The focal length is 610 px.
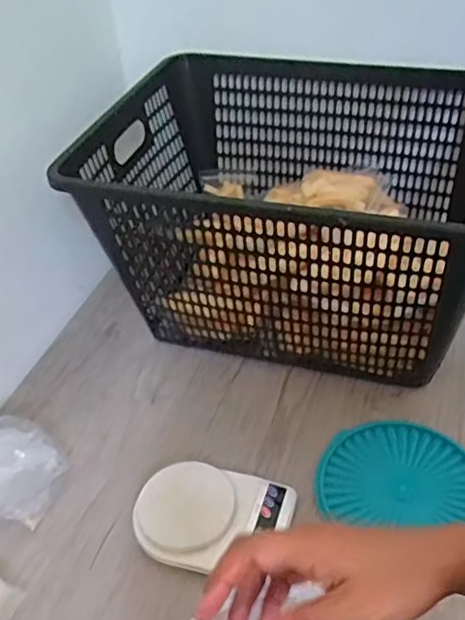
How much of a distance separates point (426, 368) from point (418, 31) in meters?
0.450

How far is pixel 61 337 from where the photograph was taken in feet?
3.184

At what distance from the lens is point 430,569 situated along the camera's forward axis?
326mm

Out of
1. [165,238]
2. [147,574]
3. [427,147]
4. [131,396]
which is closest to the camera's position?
[147,574]

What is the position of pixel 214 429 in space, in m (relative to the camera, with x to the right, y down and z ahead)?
(-0.024, 0.164, 0.814)

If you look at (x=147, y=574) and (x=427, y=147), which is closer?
(x=147, y=574)

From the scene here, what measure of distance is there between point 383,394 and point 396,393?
18 millimetres

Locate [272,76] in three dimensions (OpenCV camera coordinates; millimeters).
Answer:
(65, -358, 960)

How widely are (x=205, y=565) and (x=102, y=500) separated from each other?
0.174 metres

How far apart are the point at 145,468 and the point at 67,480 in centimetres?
10.0

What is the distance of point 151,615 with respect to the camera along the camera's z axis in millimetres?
641

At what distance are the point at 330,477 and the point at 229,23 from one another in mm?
672

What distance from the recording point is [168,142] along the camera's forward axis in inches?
39.13

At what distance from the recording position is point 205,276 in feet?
2.550

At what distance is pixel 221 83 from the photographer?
0.993m

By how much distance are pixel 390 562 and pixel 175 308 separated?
1.880ft

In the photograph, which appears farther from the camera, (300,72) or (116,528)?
(300,72)

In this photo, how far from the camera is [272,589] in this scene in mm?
379

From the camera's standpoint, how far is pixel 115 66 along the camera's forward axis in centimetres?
99.4

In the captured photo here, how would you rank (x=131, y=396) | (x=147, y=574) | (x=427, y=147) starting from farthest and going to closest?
(x=427, y=147), (x=131, y=396), (x=147, y=574)

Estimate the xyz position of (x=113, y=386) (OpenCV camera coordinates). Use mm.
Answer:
(-170, 112, 878)

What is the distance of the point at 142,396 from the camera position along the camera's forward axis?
2.823 feet

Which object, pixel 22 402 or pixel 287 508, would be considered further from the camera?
pixel 22 402
